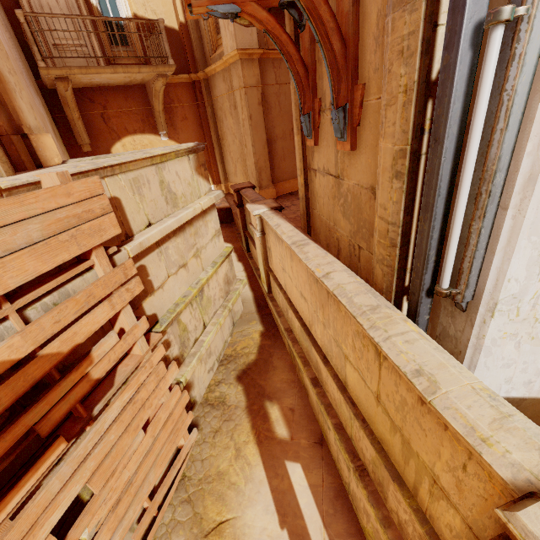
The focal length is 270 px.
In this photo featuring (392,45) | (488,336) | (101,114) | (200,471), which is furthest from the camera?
(101,114)

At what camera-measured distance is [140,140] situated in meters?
10.2

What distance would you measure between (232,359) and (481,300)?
4.73m

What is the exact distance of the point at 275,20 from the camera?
9.38ft

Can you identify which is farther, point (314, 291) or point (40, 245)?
point (314, 291)

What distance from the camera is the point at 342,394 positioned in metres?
2.78

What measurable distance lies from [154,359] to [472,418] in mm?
3262

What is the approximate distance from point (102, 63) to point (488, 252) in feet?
38.9

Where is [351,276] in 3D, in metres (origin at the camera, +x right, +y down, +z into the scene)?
(0.78, 0.06, 2.60)

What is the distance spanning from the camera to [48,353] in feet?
7.25

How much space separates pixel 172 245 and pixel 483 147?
12.6ft

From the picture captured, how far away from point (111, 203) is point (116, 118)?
28.7ft

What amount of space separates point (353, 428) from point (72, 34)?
41.1ft

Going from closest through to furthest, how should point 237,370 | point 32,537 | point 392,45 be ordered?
point 392,45, point 32,537, point 237,370

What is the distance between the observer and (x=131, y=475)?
3.08 m

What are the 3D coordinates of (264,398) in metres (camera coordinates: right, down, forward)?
(-0.10, 2.31, 4.85)

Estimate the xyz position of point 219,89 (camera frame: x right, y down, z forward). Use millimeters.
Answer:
(-1872, -6719, 10070)

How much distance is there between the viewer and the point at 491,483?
1.24 metres

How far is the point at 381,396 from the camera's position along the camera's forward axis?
2.09 m

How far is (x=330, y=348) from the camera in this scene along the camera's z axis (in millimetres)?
3010

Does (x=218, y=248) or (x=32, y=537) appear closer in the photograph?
(x=32, y=537)

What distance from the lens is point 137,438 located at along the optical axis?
3.15 metres

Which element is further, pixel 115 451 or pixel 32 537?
pixel 115 451
